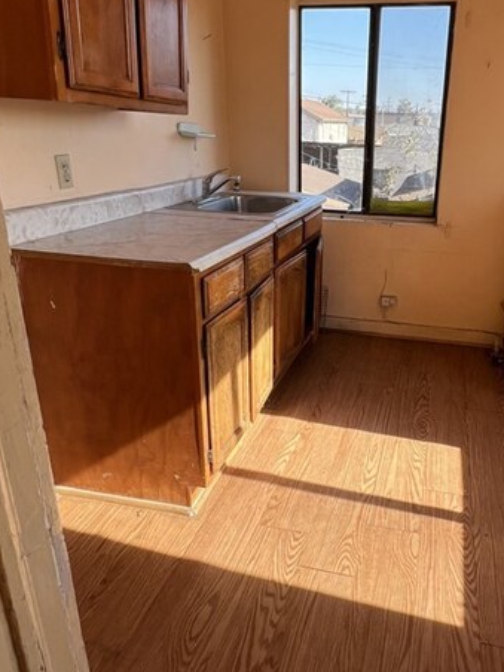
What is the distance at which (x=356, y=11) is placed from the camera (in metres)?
2.75

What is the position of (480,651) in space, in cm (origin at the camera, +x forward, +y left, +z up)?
(128, -62, -85)

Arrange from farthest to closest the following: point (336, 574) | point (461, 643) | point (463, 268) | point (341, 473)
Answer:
point (463, 268), point (341, 473), point (336, 574), point (461, 643)

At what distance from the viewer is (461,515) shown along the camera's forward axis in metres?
1.72

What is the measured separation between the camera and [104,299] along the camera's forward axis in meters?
1.66

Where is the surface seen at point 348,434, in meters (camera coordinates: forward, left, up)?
(2.25, -0.47, -0.45)

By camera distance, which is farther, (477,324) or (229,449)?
(477,324)

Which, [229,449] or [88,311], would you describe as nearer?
[88,311]

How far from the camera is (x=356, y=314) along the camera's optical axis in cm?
328

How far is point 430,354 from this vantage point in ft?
9.77

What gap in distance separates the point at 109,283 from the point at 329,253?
6.08 feet

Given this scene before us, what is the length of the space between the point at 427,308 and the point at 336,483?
160 cm

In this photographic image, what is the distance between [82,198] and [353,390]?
5.19 feet

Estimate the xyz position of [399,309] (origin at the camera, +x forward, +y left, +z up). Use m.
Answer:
(3.14, -1.01, 0.18)

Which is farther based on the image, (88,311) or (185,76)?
(185,76)

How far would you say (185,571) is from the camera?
1.64 metres

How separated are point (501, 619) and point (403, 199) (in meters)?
2.38

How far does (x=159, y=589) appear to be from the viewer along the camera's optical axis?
5.23ft

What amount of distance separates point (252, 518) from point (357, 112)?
95.4 inches

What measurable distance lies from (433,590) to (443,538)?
0.22 metres

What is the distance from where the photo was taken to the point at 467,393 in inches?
99.1

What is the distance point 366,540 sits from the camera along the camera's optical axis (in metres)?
1.67

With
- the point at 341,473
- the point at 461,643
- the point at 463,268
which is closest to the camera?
the point at 461,643
